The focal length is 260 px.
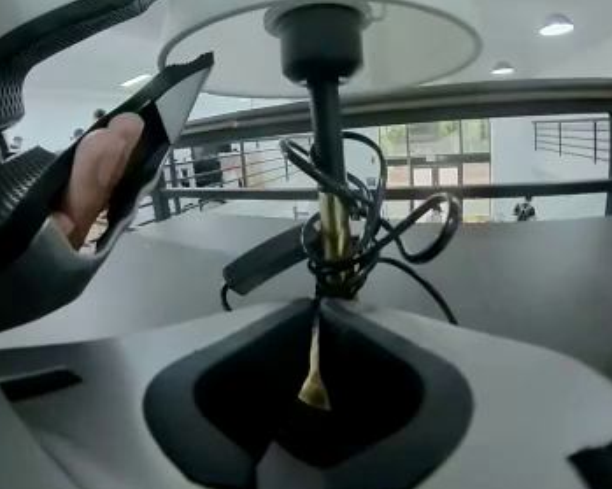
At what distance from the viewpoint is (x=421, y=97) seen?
17.88 inches

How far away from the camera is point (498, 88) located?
0.384m

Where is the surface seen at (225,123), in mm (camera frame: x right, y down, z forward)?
(-228, -321, 655)

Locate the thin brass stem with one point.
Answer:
(323,214)

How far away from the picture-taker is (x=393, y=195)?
0.593m

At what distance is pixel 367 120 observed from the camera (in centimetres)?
52.9

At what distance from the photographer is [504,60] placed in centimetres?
339.9

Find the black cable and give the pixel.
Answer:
[374, 233]

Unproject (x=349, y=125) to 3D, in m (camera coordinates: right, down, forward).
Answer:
(0.101, -0.269, 0.553)

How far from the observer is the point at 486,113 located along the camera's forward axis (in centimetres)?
42.3

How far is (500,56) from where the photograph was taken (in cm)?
337.7

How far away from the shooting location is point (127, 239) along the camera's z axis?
509mm
